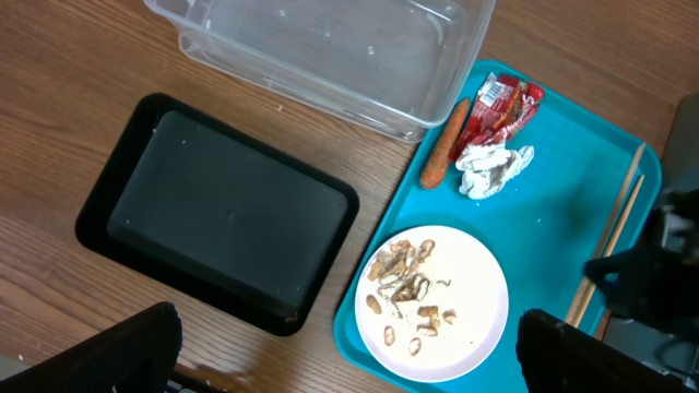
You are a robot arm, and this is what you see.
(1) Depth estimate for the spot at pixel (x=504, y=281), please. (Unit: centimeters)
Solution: Depth: 42.6 centimeters.
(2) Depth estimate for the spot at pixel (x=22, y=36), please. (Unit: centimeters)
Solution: Depth: 41.2 centimeters.
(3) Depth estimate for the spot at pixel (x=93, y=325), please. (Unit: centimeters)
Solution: Depth: 40.8 centimeters.
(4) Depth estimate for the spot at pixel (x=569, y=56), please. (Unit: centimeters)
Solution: Depth: 46.6 centimeters.
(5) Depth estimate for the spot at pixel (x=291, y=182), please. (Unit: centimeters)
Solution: Depth: 42.9 centimeters.
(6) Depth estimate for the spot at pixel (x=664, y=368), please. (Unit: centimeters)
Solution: Depth: 38.4 centimeters.
